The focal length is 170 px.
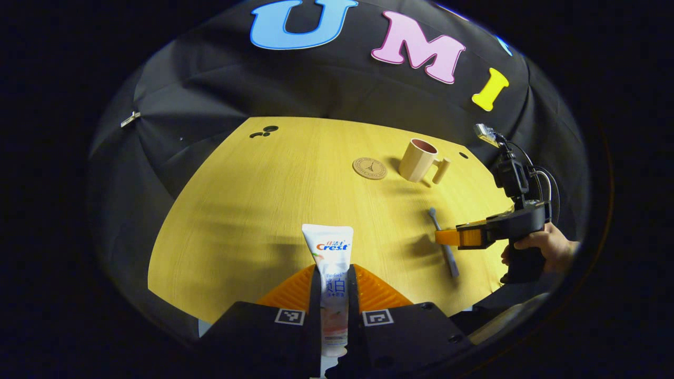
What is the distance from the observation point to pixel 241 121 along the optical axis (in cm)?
55.3

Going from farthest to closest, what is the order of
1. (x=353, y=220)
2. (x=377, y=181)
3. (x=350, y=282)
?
(x=377, y=181) > (x=353, y=220) > (x=350, y=282)

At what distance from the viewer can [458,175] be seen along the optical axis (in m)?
0.50

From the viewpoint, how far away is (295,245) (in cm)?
25.4

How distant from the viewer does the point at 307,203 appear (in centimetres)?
31.8

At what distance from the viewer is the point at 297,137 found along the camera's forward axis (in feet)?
1.64

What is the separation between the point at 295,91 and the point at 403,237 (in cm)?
61.3

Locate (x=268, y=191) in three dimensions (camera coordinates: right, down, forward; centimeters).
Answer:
(-14.0, -0.6, 32.5)

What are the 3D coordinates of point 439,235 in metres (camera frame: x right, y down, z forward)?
(0.192, 0.087, 0.263)

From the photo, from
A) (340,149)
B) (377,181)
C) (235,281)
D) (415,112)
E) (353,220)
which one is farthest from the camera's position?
(415,112)

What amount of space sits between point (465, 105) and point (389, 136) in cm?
43.3

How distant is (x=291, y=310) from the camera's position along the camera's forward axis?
0.06 m

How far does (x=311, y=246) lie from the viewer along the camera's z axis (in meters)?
0.12

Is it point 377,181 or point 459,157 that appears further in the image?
point 459,157

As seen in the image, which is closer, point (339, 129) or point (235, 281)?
point (235, 281)

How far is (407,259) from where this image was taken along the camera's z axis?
259mm

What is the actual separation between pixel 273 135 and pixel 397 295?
0.56m

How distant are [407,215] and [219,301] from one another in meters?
0.40

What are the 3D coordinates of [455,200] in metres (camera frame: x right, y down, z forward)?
(0.341, 0.021, 0.396)

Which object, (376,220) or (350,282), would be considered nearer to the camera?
(350,282)

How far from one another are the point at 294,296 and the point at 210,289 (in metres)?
0.21

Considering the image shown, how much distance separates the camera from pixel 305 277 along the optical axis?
0.11 metres

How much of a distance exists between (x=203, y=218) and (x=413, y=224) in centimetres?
42.4
